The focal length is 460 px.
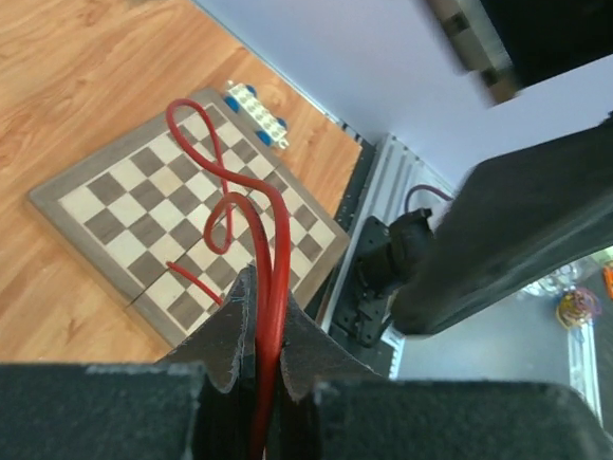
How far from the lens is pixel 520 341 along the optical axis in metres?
0.819

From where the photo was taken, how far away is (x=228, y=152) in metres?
0.575

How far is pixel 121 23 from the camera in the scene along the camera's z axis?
1.930 feet

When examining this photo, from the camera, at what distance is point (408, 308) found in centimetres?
11.3

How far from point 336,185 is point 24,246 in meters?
0.444

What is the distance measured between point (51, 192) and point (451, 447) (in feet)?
1.535

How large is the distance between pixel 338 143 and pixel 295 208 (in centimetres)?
20.5

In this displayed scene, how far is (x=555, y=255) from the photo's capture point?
10.9 centimetres

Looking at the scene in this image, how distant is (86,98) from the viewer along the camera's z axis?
0.512m

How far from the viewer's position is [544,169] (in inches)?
5.00

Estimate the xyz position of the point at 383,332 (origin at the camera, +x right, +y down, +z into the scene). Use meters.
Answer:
(0.101, 0.137, 0.625)

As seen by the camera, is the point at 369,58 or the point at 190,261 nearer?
the point at 190,261

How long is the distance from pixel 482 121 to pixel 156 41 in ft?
1.755

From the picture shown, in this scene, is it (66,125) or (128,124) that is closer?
(66,125)

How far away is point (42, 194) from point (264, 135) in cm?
30.4

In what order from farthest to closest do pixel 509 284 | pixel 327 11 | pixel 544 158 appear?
pixel 327 11, pixel 544 158, pixel 509 284

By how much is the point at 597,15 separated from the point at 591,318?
95.5 cm

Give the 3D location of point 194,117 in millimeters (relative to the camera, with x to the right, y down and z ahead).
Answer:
(-142, -142, 569)

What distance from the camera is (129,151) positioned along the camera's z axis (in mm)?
490

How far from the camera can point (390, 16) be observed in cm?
71.0

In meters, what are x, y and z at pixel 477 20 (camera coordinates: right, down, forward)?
(0.051, -0.063, 0.141)

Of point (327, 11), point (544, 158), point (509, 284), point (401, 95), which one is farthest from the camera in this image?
point (401, 95)
